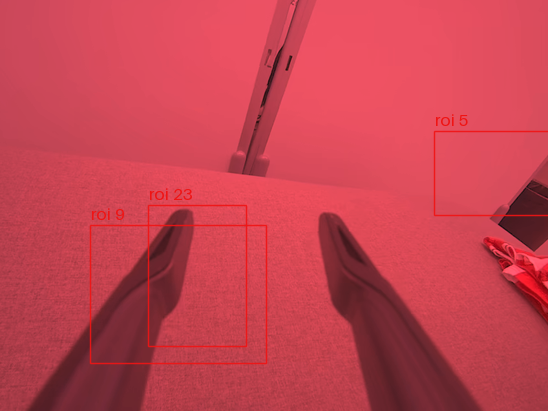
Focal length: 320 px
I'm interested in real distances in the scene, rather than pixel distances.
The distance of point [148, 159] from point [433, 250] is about 0.653 meters.
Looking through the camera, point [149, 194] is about 0.356 meters away.
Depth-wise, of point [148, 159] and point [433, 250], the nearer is point [433, 250].
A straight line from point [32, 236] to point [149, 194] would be 0.128 meters long.
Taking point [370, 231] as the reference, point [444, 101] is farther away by 0.467 meters.
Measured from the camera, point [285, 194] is 0.463 meters away.
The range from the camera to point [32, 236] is 0.254 meters.
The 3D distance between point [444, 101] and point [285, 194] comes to 0.694 meters.
